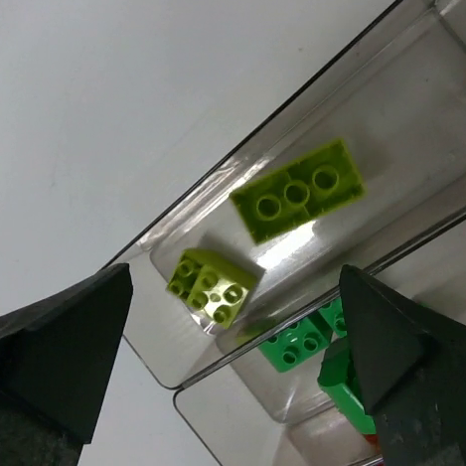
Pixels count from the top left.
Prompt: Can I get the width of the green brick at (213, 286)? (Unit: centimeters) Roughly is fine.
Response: 5cm

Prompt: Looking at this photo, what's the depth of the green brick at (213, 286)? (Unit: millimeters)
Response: 230mm

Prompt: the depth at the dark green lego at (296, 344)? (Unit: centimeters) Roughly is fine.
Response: 23cm

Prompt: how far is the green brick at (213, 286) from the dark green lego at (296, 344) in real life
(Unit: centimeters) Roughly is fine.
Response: 6cm

